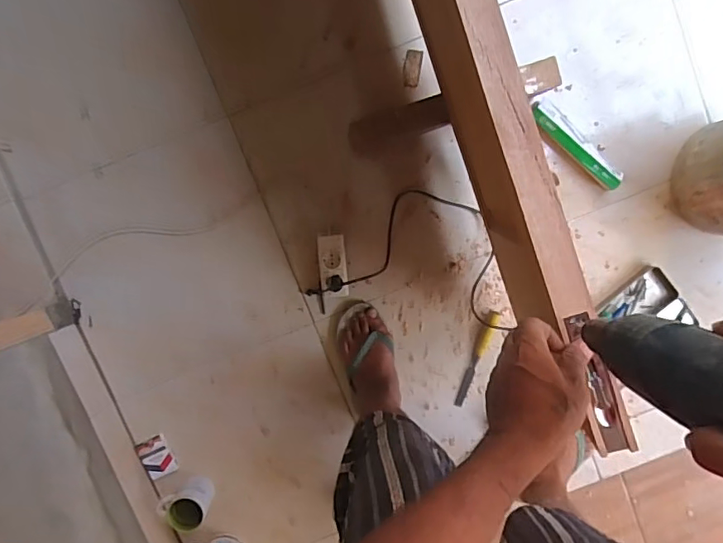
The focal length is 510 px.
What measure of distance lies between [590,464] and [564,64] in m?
0.918

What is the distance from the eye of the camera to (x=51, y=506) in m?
0.906

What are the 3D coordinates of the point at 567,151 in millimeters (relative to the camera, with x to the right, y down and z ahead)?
(456, -266, 1126)

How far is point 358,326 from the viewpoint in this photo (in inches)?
44.65

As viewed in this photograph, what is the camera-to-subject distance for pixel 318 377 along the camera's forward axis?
3.908 feet

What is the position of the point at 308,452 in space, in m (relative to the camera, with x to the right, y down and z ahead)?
(-0.127, 0.431, 1.215)

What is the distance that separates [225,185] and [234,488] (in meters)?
0.709

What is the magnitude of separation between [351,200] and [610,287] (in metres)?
0.642

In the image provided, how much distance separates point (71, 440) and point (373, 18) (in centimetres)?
105.2

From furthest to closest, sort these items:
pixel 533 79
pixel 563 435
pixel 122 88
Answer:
pixel 122 88 > pixel 533 79 > pixel 563 435

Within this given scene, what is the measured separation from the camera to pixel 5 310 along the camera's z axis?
1136 mm

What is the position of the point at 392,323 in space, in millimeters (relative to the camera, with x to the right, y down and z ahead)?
(71, 118, 1164)

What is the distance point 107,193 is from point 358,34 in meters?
0.648

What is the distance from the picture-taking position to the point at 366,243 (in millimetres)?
1116

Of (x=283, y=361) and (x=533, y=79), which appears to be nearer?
(x=533, y=79)

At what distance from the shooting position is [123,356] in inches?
45.89

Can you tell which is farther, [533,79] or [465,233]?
[465,233]

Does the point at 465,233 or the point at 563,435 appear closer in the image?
the point at 563,435

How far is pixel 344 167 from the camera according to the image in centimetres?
109.7

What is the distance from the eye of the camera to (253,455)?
1.203m

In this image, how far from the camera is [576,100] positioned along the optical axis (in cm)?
112.9

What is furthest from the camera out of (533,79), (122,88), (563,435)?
(122,88)

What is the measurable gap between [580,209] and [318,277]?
0.625m
